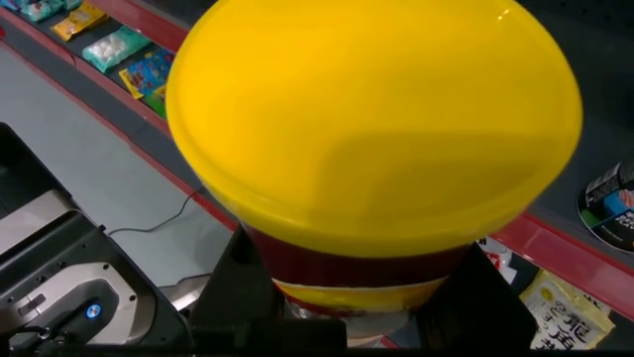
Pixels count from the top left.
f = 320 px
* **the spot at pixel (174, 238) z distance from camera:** 124.6 centimeters
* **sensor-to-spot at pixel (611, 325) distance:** 58.9 centimeters
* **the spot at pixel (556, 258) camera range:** 27.0 centimeters
